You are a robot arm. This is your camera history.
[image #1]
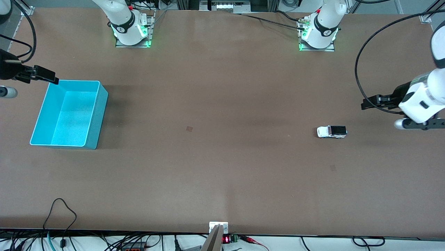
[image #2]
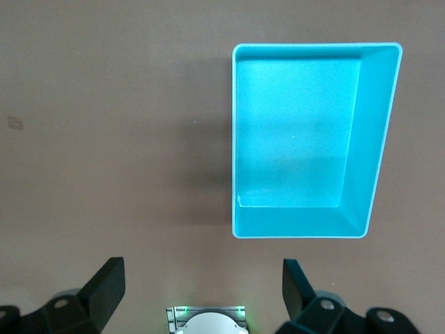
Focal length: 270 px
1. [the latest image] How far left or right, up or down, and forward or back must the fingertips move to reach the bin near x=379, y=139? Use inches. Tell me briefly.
10.3 inches right, 2.9 inches up and 10.6 inches forward from the fingertips.
